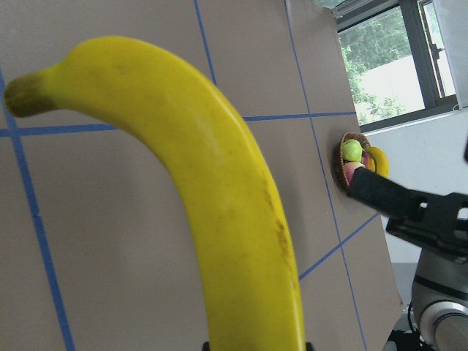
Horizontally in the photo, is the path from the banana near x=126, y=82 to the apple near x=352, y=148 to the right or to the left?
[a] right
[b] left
a
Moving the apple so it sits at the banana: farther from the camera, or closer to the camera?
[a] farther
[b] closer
b
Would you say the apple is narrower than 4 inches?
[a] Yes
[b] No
a
